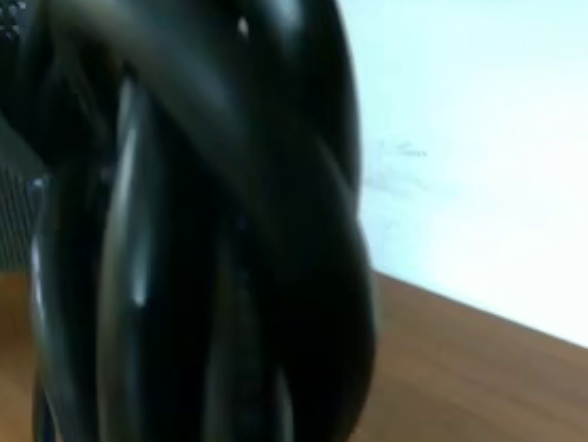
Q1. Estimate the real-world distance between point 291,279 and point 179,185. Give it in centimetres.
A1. approximately 1.4 cm

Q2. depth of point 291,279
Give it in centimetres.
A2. approximately 6.5 cm

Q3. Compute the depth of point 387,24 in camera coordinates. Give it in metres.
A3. approximately 0.748 m

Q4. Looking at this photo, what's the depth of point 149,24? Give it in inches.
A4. approximately 2.5 in

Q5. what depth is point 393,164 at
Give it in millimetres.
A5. approximately 816 mm

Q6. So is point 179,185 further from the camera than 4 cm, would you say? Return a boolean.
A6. true

